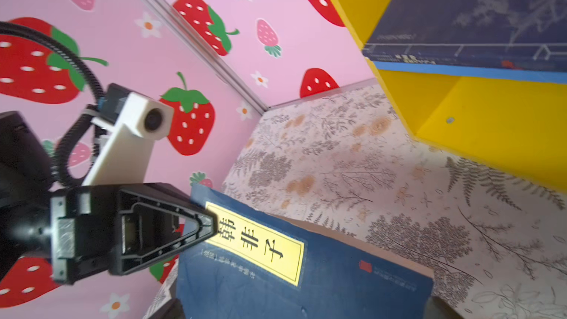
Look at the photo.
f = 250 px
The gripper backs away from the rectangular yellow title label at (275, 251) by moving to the right.
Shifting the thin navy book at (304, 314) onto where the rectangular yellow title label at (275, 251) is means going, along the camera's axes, 21mm left, 36mm up and 12mm forward.
